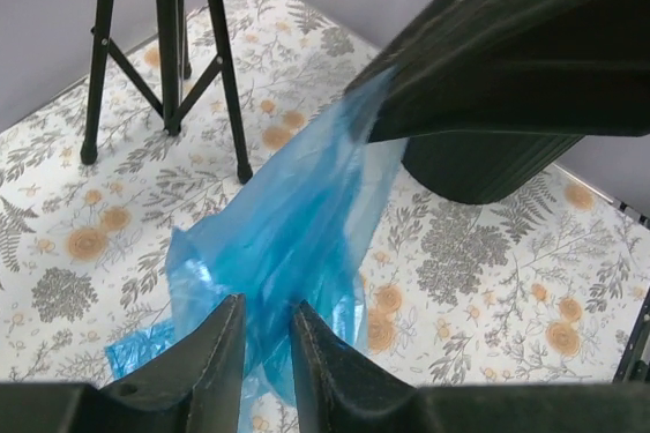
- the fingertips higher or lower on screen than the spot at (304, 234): lower
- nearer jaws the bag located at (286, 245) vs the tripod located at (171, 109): the bag
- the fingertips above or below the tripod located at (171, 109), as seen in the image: below
